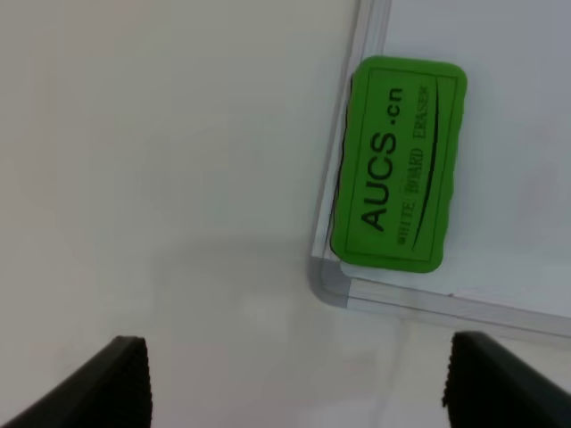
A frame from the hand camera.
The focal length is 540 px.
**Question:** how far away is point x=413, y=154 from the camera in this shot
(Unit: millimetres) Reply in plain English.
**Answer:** Measured from the camera, point x=413, y=154 is 290 millimetres away.

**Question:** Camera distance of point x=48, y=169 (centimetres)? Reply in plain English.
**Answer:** Point x=48, y=169 appears at a camera distance of 32.2 centimetres.

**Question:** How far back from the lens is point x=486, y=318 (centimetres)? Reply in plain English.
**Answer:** The camera is separated from point x=486, y=318 by 31.1 centimetres.

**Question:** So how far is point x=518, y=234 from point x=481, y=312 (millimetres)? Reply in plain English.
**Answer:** Between point x=518, y=234 and point x=481, y=312, the distance is 49 millimetres.

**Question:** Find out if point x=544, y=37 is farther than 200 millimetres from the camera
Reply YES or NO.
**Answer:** YES

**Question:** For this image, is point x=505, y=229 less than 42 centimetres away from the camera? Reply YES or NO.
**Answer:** YES

